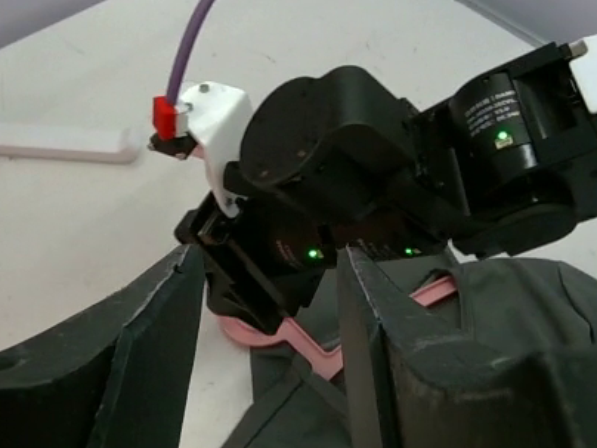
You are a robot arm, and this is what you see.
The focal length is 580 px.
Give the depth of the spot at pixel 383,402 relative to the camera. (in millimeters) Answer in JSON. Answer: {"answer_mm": 64}
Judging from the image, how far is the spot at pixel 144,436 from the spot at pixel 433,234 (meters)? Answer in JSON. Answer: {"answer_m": 0.231}
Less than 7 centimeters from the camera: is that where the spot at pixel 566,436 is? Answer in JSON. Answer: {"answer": true}
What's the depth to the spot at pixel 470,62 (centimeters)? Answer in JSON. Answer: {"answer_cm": 72.2}
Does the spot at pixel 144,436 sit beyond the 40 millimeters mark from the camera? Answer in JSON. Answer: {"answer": true}
